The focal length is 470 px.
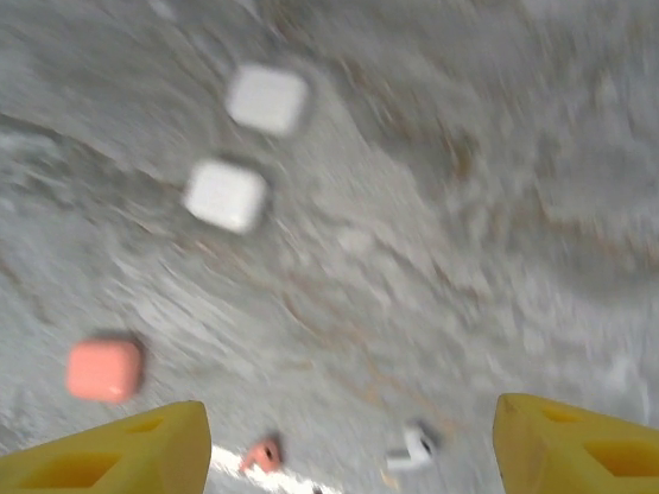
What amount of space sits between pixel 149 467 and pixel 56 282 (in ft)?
1.253

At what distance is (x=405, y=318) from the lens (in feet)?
0.948

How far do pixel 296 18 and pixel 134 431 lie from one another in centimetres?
34.1

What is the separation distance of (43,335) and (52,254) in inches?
2.66

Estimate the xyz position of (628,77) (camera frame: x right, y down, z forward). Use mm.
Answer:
(177, -100, 264)

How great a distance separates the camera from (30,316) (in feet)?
1.305

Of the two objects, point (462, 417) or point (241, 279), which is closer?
point (462, 417)

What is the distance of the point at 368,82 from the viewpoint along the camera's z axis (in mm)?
322

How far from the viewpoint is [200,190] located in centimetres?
33.3

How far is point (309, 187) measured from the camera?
32.6cm

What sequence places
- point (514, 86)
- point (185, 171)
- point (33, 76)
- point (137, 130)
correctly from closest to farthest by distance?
point (514, 86) → point (185, 171) → point (137, 130) → point (33, 76)

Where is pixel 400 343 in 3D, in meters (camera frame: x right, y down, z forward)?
(0.045, 0.060, 0.288)

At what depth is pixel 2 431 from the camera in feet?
1.276

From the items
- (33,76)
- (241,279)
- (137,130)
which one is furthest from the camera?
(33,76)

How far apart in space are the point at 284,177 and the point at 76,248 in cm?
19.5

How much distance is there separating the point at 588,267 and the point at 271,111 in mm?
225

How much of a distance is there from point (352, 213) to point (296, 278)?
59 mm

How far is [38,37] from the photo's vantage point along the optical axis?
1.472ft

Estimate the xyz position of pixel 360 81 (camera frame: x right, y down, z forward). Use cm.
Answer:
(2.2, -11.7, 32.5)

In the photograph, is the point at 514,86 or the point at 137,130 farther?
the point at 137,130

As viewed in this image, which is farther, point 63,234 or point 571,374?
point 63,234

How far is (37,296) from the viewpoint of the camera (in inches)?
15.70

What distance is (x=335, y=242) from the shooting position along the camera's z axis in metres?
0.313
